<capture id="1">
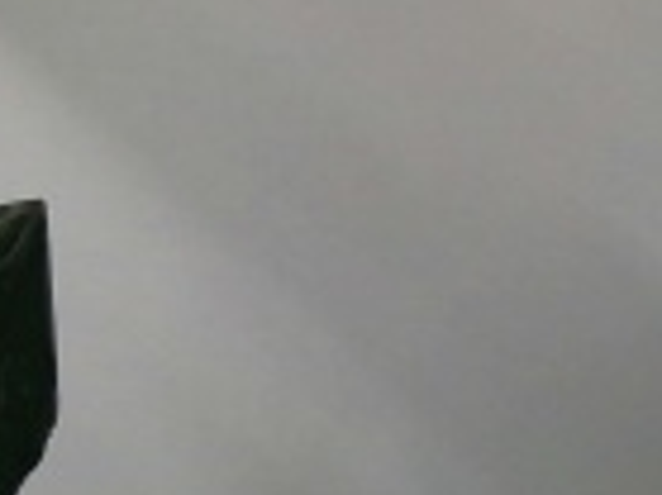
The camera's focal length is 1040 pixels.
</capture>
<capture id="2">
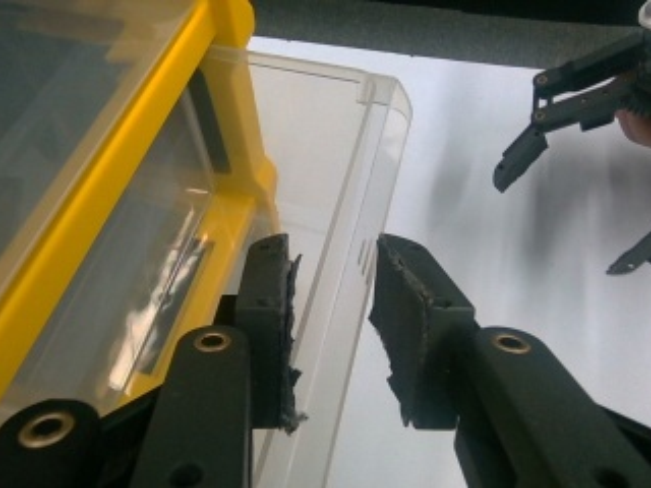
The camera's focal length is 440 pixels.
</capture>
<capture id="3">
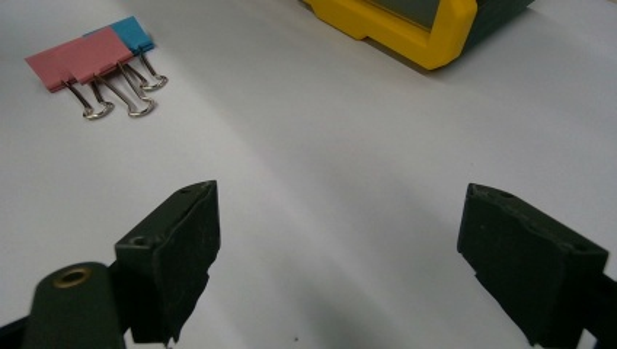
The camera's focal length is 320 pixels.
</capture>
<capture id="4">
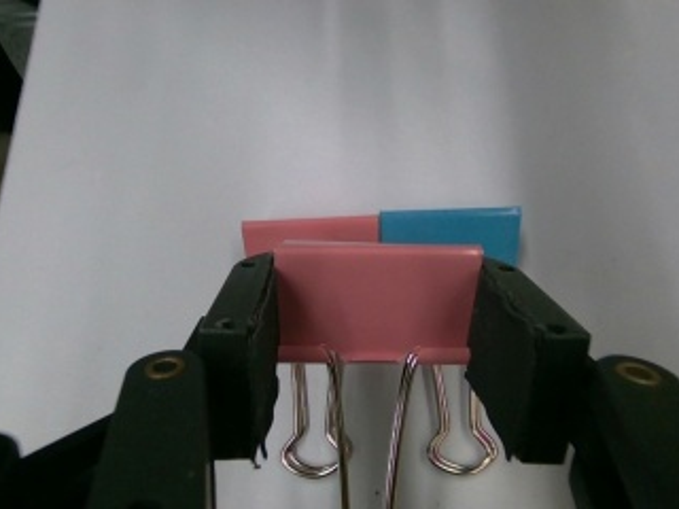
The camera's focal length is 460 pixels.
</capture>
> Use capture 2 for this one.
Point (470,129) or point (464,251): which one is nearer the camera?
point (464,251)
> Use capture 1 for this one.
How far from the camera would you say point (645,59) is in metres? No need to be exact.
about 0.21 m
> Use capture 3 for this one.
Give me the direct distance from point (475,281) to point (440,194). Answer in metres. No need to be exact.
about 0.05 m
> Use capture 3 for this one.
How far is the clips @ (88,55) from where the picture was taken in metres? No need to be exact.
about 0.23 m
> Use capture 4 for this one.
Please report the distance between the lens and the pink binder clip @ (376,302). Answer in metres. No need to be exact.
about 0.08 m
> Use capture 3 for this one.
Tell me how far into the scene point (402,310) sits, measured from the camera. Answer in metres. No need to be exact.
about 0.14 m
